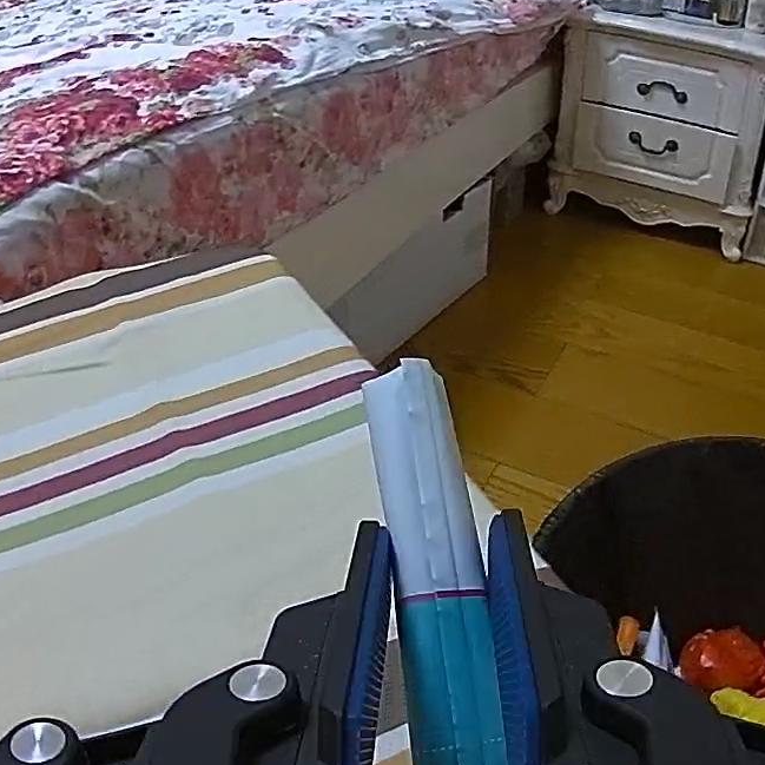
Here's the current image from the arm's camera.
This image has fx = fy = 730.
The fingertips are 98 mm off the work surface.
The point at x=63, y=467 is 0 mm above the work surface.
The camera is 206 mm above the work surface.
